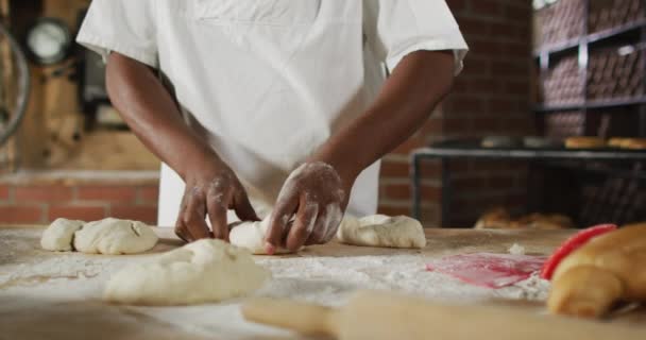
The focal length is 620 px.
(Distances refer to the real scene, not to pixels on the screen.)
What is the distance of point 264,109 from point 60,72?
251cm

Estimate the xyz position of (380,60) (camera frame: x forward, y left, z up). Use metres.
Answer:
(1.26, -0.12, 0.22)

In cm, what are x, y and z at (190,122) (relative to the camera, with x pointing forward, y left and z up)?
(120, 25, 9)

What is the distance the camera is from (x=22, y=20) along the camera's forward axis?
3303 mm

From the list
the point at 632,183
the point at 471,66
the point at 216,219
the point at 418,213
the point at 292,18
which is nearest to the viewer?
the point at 216,219

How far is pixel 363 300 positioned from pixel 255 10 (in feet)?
2.72

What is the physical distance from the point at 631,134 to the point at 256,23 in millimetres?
3120

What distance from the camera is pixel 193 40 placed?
46.3 inches

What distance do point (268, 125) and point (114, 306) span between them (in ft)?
1.96

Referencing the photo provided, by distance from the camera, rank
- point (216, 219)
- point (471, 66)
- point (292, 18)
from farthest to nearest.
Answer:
point (471, 66) → point (292, 18) → point (216, 219)

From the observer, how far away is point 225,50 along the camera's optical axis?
1.16m

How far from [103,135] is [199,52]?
2.33 m

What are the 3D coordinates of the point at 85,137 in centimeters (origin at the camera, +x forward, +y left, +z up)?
(332, 126, 17)

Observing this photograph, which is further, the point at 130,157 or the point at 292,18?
the point at 130,157

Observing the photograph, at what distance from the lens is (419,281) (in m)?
0.70

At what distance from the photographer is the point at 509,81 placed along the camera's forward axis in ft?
9.84

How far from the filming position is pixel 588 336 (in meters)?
0.36

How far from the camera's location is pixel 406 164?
8.54 feet

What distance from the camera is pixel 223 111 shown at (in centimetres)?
117

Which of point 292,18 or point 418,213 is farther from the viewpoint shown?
point 418,213

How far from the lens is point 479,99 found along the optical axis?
9.43 ft

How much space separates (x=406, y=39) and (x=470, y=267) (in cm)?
52

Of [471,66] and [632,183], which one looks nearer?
[471,66]
